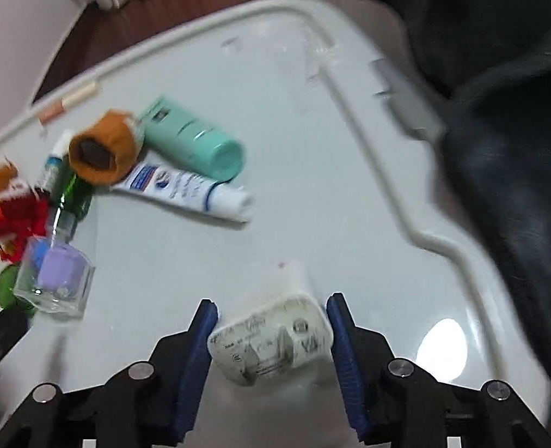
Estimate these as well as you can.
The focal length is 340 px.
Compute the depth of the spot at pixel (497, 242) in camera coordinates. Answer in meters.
0.135 meters
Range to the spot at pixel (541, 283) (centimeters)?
11.9 centimeters
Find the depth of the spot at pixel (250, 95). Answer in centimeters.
24.1 centimeters
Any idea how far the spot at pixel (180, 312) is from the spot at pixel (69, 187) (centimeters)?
13.8 centimeters
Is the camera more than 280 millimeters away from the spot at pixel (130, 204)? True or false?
false
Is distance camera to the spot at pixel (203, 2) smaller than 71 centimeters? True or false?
false
